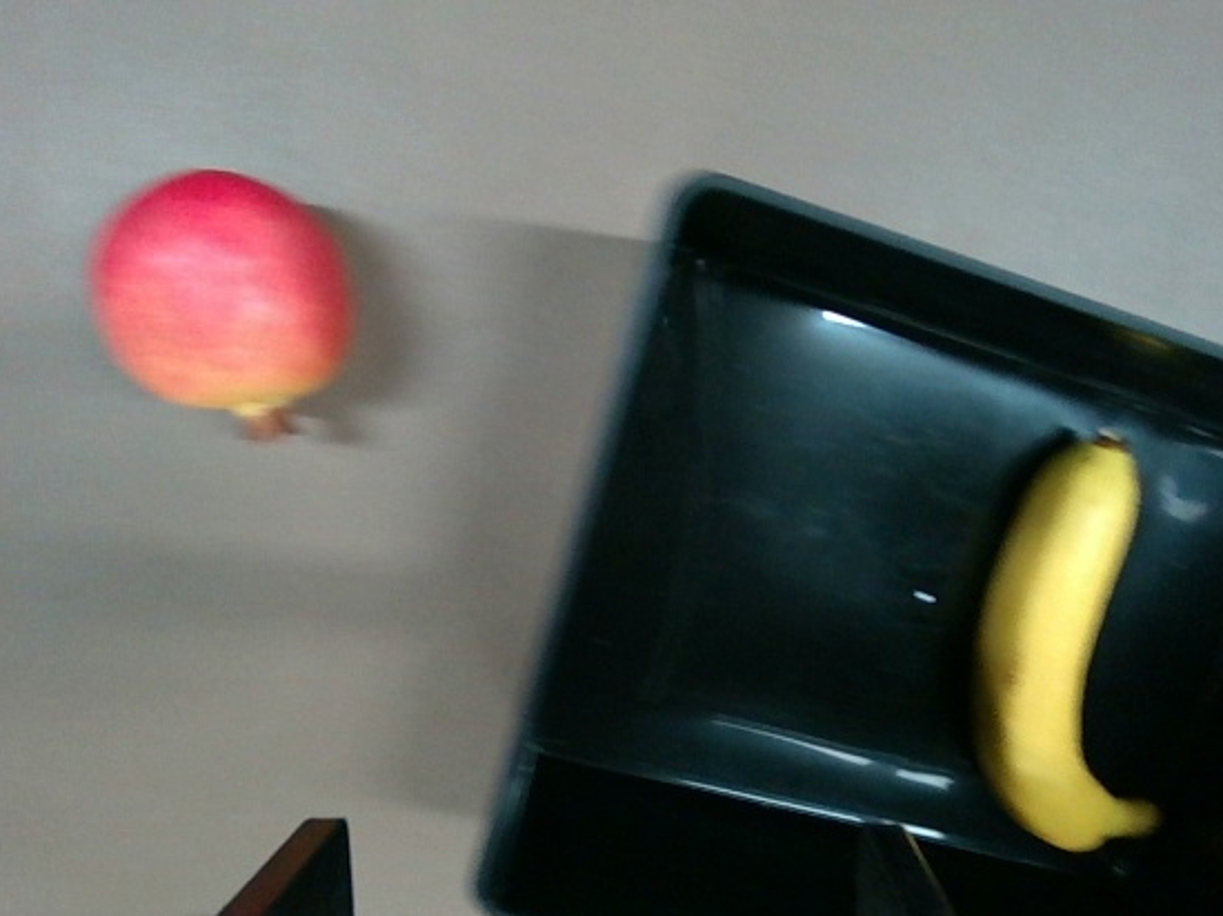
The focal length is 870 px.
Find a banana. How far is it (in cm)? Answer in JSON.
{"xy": [1075, 523], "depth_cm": 33.4}
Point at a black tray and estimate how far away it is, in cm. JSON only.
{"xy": [846, 394], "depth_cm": 35.1}
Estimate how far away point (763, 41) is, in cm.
31.7
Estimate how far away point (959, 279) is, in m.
0.261
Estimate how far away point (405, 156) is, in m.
0.317
